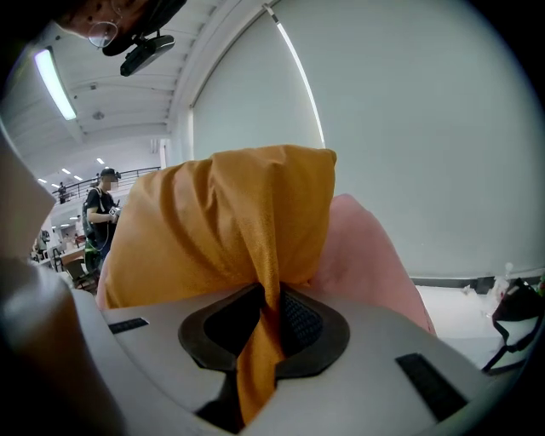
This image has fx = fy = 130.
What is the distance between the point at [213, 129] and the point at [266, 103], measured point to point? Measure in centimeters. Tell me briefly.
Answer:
Going straight from the point at [213, 129] to the point at [266, 103] covers 74.7 centimetres.
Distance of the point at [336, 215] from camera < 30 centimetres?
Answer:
yes
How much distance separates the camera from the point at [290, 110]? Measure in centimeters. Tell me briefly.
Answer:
In camera coordinates, the point at [290, 110] has a depth of 59.3 centimetres.
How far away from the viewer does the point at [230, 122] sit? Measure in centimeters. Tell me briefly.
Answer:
Seen from the camera, the point at [230, 122] lies at a depth of 91.7 centimetres.
